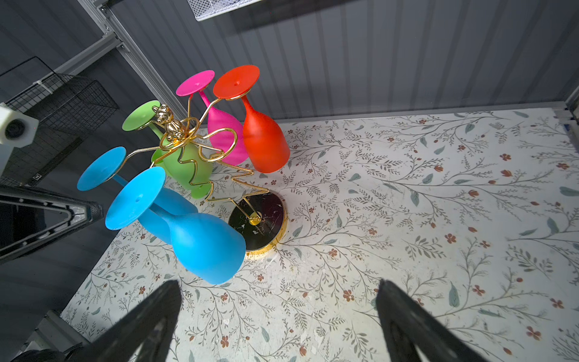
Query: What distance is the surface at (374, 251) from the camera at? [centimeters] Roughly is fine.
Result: 39 cm
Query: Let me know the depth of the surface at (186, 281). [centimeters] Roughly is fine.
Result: 49 cm
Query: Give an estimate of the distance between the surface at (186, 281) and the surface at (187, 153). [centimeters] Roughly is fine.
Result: 31 cm
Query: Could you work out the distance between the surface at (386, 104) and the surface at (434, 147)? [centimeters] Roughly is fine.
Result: 19 cm
